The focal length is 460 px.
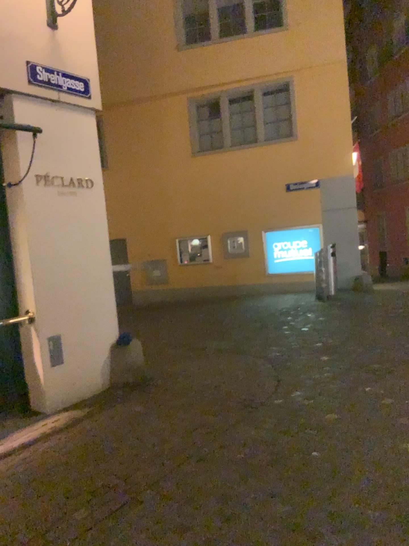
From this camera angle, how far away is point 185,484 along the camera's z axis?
290cm

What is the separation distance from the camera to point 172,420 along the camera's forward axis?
3969 mm

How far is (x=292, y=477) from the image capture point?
111 inches

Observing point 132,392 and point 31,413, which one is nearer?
point 31,413

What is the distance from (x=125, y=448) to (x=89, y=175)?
2.82 metres

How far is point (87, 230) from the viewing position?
16.0 ft

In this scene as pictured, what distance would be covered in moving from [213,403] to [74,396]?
145 centimetres

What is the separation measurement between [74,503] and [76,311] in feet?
7.32

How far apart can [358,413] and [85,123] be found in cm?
390

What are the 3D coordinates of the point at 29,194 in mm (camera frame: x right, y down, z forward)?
(-1669, -700, 4391)

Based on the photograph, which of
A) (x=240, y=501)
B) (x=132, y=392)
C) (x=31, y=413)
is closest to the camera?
(x=240, y=501)

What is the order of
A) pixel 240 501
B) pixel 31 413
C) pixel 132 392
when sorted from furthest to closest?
pixel 132 392 > pixel 31 413 > pixel 240 501

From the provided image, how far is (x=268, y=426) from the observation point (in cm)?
362

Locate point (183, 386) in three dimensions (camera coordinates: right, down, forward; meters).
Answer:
(-0.22, 1.26, 4.83)

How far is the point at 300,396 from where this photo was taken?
4.19 metres

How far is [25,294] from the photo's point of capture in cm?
439

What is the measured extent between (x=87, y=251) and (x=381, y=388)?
3215mm

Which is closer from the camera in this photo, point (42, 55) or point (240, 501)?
point (240, 501)

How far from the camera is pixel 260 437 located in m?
3.45

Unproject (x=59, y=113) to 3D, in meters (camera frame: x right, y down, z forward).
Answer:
(-1.46, -1.56, 4.64)

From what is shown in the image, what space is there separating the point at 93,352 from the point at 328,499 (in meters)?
3.01

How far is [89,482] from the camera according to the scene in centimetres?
306
